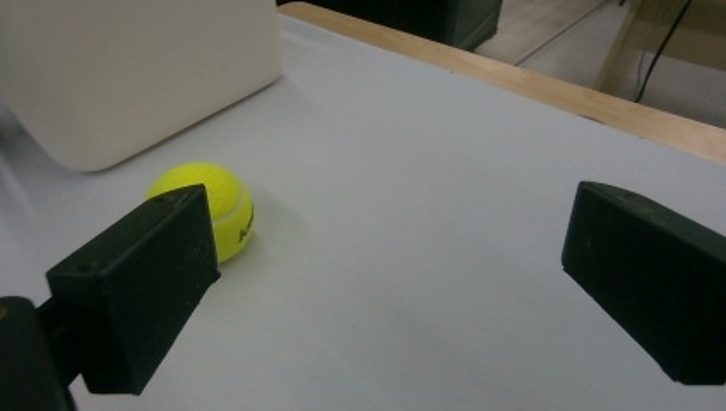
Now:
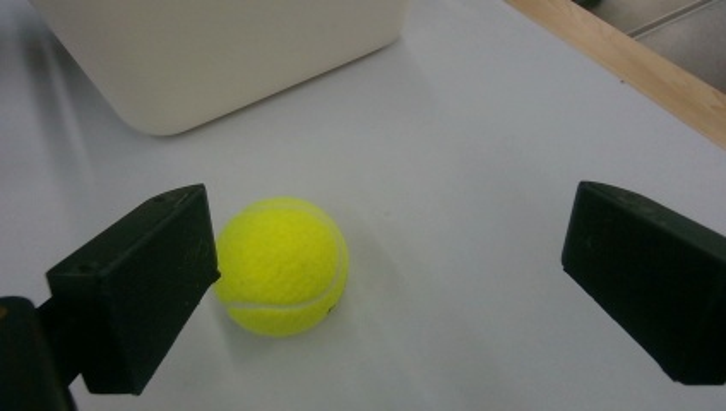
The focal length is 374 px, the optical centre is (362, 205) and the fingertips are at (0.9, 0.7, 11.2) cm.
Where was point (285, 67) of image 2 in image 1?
[191, 103]
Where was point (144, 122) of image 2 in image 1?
[78, 160]
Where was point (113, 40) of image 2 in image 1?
[46, 86]
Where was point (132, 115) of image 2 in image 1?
[67, 155]
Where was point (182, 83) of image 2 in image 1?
[107, 120]
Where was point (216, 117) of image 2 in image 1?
[141, 151]
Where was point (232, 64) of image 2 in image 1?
[146, 101]
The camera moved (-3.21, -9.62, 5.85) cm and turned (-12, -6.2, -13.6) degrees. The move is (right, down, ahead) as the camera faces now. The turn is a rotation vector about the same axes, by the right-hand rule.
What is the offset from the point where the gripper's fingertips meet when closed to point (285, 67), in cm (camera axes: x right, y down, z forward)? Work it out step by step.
In image 1: (191, 103)
Lens distortion: small
With the camera's turn undone = (191, 103) rotated by (12, 6.2, 13.6) degrees = (263, -17)
Disparity in y = -17 − 67 = -84 px
Pixels from centre = -17 − 205 = -222 px
Depth = (focal length × move down − pixels from centre × move ahead) / disparity = (374 × (-9.62) − (-222) × 5.85) / (-84) = (-3597.88 − (-1298.7)) / (-84) = -2299.18 / (-84) = 27.4 cm
Right of the camera = (x − centre x) × depth / focal length = (285 − 362) × 27.4 / 374 = -5.6 cm
Down from the camera = (y − centre y) × depth / focal length = (67 − 205) × 27.4 / 374 = -10.1 cm
From the fingertips = (right, down, depth) − fingertips = (-5.6, -10.1, 27.4) − (0.9, 0.7, 11.2) = (-6.5, -10.8, 16.2) cm
Is that point where the fingertips would close? no
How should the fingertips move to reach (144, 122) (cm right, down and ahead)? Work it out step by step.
In image 1: (78, 160)
Lens distortion: small
With the camera's turn undone = (78, 160) rotated by (12, 6.2, 13.6) degrees = (148, 22)
Disparity in y = 22 − 122 = -100 px
Pixels from centre = 22 − 205 = -183 px
Depth = (focal length × move down − pixels from centre × move ahead) / disparity = (374 × (-9.62) − (-183) × 5.85) / (-100) = (-3597.88 − (-1070.55)) / (-100) = -2527.33 / (-100) = 25.3 cm
Right of the camera ≈ -14.9 cm
Down from the camera ≈ -5.7 cm
From the fingertips = (right, down, depth) − fingertips = (-14.9, -5.7, 25.3) − (0.9, 0.7, 11.2) = (-15.8, -6.4, 14.1) cm
Is that point where the fingertips would close? no
